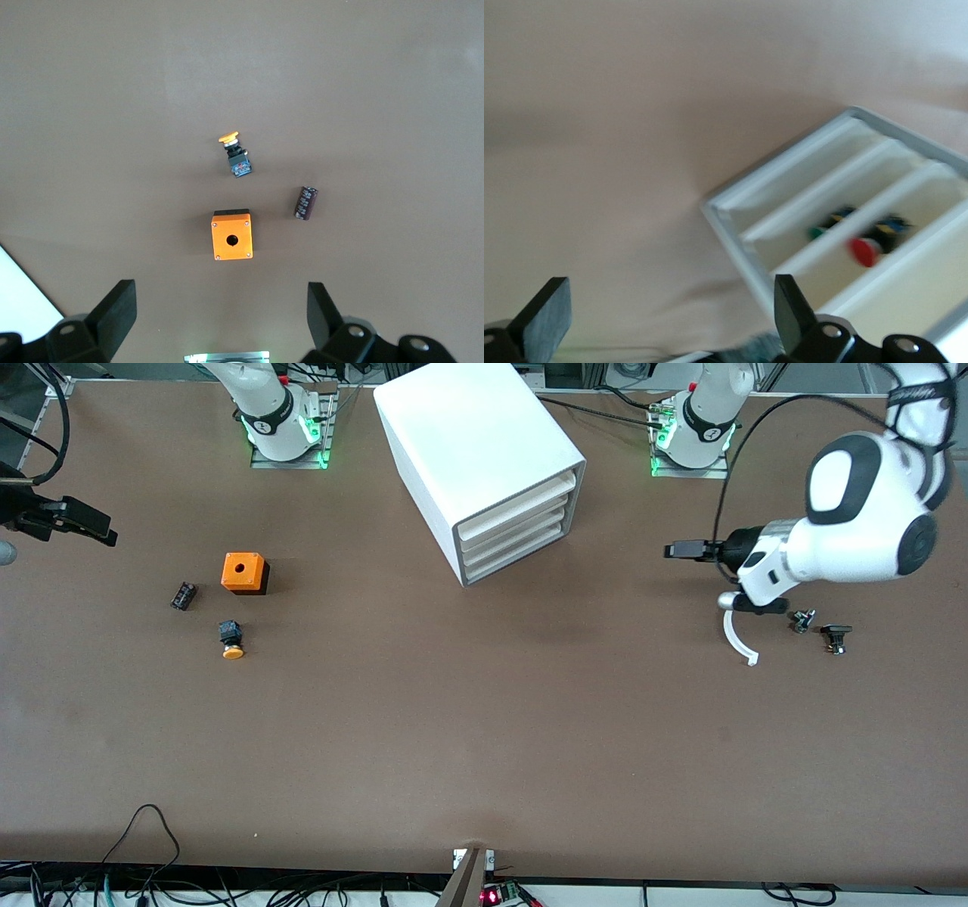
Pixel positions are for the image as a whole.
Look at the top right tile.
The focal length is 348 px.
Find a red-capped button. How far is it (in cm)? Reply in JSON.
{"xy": [866, 249], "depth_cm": 41.3}
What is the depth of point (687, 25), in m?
0.36
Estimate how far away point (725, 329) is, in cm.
77.5
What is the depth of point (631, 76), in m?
0.37
